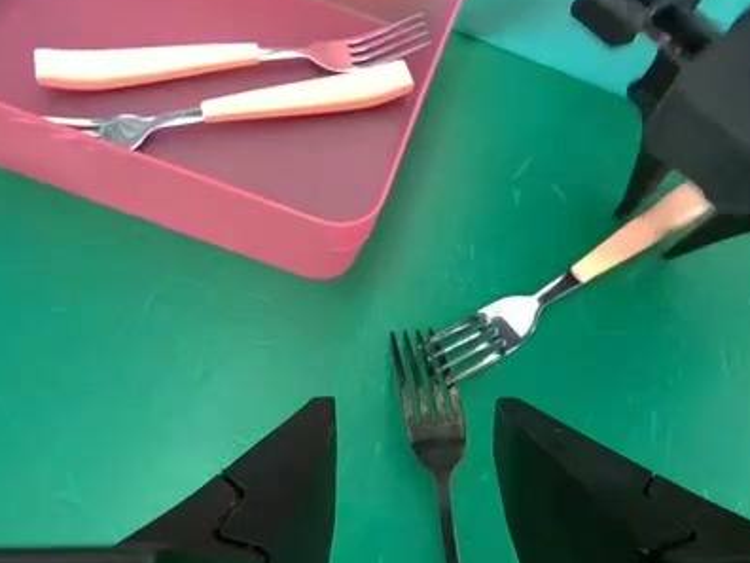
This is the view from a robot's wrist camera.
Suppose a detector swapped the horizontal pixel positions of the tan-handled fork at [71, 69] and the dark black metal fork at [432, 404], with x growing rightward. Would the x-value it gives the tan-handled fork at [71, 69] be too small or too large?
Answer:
too large
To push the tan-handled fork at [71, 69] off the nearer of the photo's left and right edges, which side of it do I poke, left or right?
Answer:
right
